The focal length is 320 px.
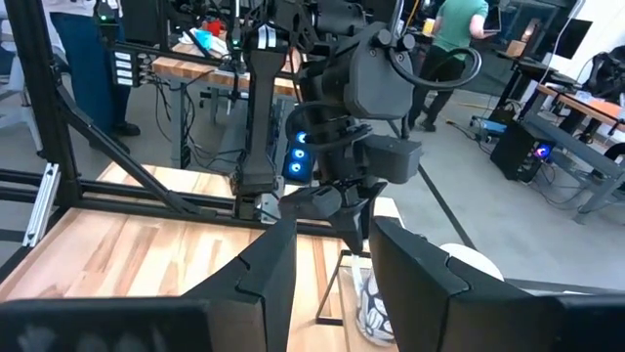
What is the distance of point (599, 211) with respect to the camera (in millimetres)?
3130

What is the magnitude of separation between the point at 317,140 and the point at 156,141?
94.86 inches

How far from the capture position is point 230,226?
2.339 feet

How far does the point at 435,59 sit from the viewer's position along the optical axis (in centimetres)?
428.7

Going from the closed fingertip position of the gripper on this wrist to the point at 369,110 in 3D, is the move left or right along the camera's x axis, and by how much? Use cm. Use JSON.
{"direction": "right", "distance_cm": 3.7}

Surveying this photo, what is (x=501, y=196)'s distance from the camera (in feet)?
9.847

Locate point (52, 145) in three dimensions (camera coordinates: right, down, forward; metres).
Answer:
(-0.472, -0.056, 0.575)

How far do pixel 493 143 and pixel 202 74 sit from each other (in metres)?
3.820

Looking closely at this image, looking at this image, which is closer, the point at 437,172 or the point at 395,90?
the point at 395,90

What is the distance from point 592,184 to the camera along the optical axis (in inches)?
119.37

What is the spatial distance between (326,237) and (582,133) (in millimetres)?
3697

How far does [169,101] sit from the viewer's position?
1.722m

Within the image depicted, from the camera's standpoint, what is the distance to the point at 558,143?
3153 millimetres

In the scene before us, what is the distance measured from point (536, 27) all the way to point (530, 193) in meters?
2.082

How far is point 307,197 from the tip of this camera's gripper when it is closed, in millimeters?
181

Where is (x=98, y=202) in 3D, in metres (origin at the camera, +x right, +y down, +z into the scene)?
(-0.449, 0.057, 0.667)

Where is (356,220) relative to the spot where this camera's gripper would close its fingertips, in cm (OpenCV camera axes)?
(4.0, 3.0, 24.3)

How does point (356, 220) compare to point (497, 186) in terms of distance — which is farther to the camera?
point (497, 186)

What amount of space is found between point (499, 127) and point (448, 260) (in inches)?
184.72

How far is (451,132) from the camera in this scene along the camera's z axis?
4.130 metres

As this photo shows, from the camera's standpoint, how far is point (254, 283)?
0.062 metres

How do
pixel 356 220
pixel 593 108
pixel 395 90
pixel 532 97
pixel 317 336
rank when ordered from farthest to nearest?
pixel 532 97 → pixel 593 108 → pixel 317 336 → pixel 356 220 → pixel 395 90

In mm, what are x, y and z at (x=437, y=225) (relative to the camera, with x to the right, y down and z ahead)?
(959, 374, 2416)

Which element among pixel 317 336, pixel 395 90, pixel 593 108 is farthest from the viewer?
pixel 593 108

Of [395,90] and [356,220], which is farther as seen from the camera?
[356,220]

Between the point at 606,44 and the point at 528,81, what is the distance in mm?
748

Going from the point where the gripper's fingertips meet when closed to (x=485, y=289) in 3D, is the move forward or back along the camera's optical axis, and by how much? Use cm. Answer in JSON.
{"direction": "back", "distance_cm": 4.6}
